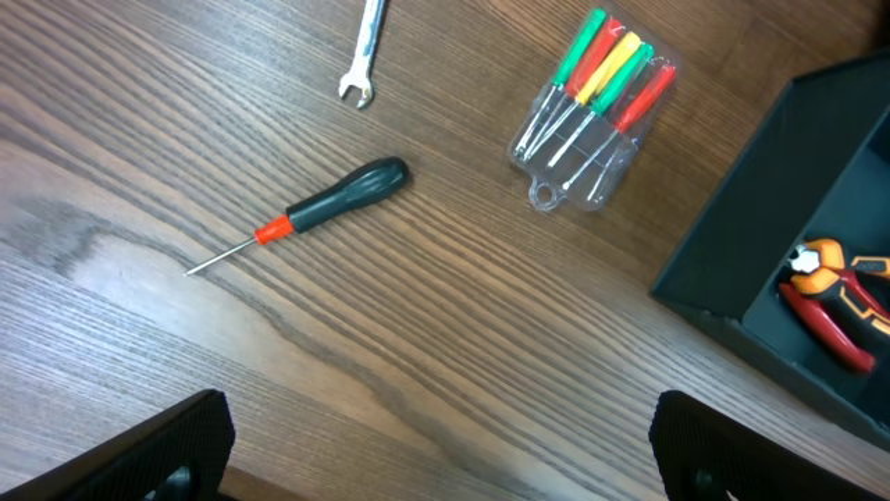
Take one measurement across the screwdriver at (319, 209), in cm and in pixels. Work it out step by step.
Actual size ~ 14.9 cm
Endpoints: (188, 275), (406, 166)
Size in the image = sqrt((406 - 188)**2 + (275 - 166)**2) = 244 px
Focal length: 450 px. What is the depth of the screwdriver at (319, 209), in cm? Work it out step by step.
Distance from the camera = focal length * actual size / size in the image = 450 * 14.9 / 244 = 27.5 cm
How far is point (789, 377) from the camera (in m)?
0.280
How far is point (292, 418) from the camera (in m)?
0.294
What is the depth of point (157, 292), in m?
0.274
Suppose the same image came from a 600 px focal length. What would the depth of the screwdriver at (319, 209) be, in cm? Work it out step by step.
Distance from the camera = focal length * actual size / size in the image = 600 * 14.9 / 244 = 36.6 cm
